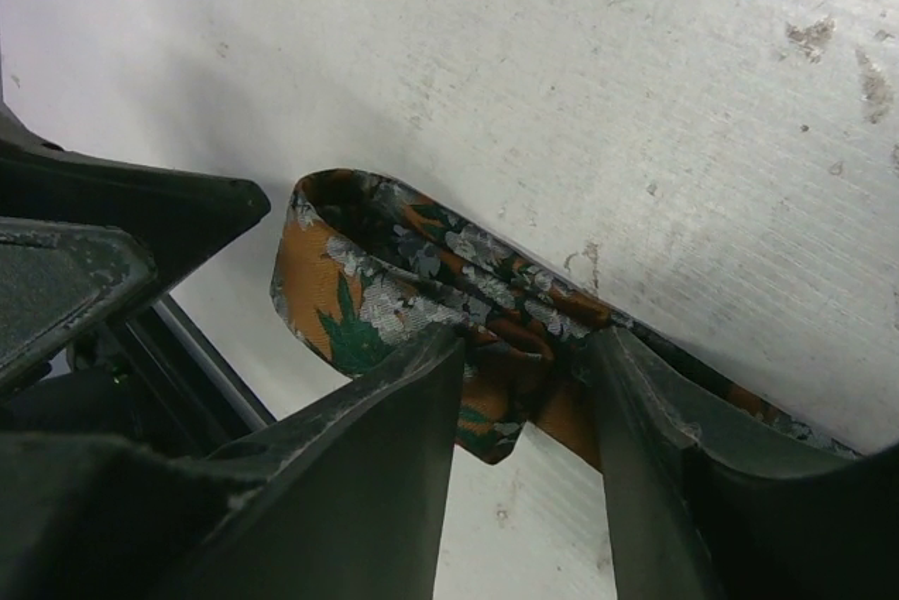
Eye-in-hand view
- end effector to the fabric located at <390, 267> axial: 2 cm
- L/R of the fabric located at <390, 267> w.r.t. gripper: left
